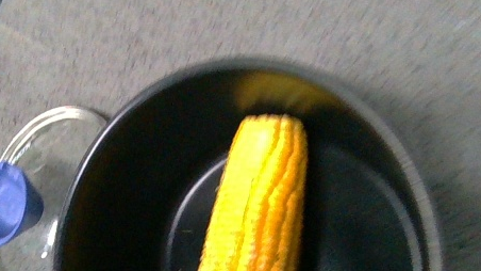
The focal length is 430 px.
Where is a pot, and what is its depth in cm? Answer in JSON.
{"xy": [135, 216], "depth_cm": 24.0}
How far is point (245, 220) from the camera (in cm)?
20.5
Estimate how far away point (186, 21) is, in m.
0.300
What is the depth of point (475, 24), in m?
0.207
